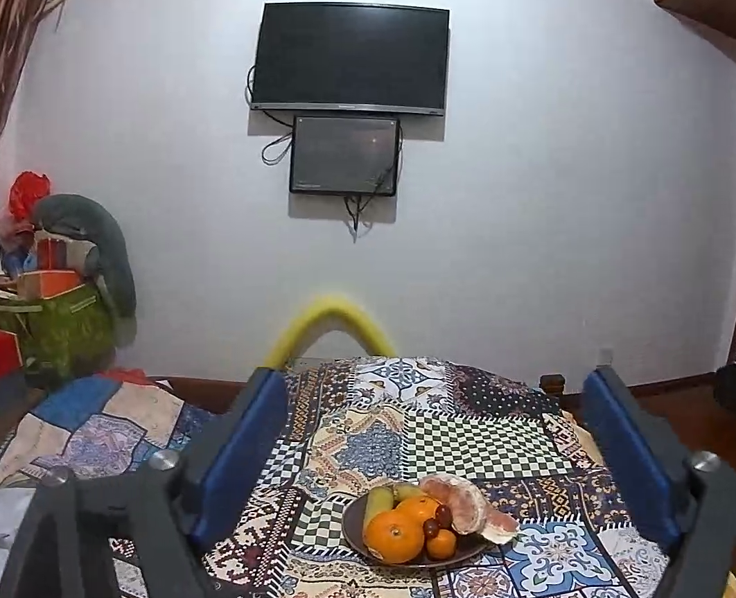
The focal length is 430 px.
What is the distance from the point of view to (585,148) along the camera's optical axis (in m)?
1.530

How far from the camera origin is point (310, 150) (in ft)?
4.785

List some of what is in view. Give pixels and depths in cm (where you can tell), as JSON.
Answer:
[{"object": "cluttered green bin", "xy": [55, 325]}, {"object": "green-yellow fruit", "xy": [378, 502], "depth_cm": 50.8}, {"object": "yellow curved bar", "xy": [331, 308], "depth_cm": 165.4}, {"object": "TV", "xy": [353, 59], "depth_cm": 137.8}]

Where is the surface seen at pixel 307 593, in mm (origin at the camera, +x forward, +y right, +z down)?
(369, -77, 310)

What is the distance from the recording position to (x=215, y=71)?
1.443 metres

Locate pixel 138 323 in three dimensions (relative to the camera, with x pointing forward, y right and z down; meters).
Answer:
(1.683, -1.012, 0.125)

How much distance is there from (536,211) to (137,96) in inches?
68.73

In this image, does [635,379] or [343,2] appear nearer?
[343,2]

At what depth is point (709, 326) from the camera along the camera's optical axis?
1.772 meters

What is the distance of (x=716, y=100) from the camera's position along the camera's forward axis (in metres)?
1.448

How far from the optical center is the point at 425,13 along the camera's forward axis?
1332mm

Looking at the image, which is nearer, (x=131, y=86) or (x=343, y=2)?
(x=343, y=2)

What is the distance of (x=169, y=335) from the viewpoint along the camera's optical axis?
169.7cm

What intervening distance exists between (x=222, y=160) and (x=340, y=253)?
598mm

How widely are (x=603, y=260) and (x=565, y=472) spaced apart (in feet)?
4.493

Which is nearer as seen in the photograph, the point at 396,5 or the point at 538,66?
the point at 396,5

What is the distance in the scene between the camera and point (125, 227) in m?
1.579

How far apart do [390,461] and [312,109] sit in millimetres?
1241
